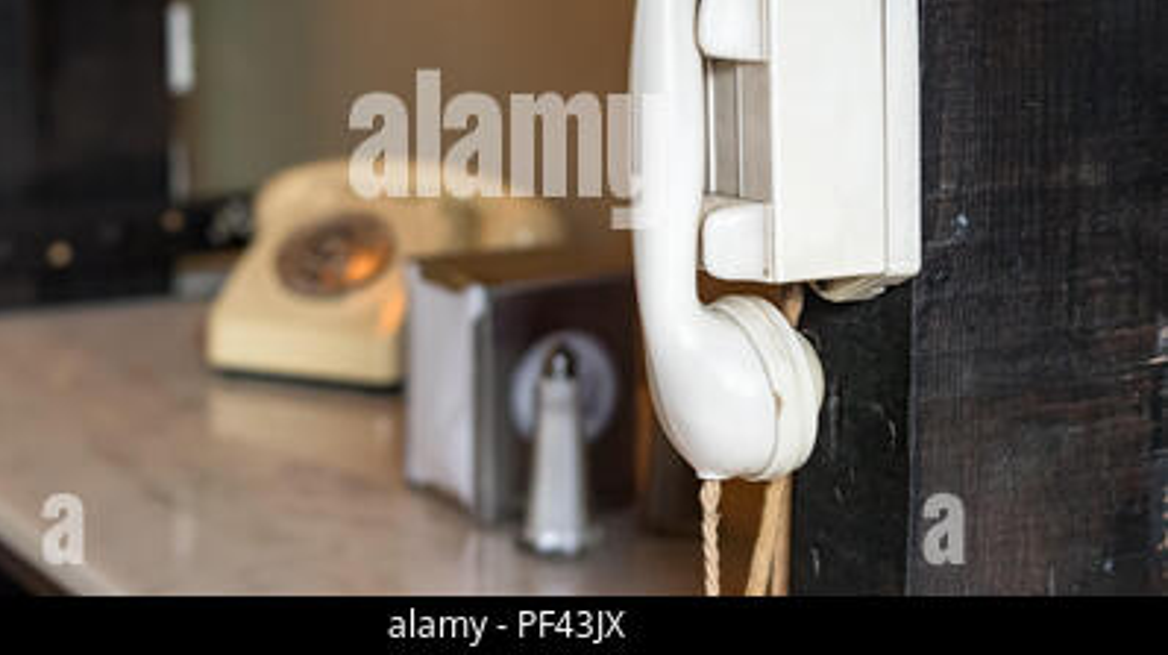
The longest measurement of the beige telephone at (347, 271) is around 0.2 meters.
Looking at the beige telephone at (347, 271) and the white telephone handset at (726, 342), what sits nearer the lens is the white telephone handset.
